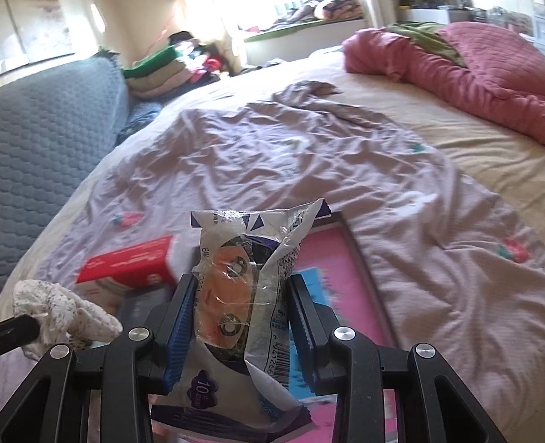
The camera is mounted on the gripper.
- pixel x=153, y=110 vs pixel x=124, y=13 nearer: pixel x=153, y=110
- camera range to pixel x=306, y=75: 3.8 feet
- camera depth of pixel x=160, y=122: 4.1 feet
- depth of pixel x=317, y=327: 0.3 feet
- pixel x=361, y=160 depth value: 1.7 feet
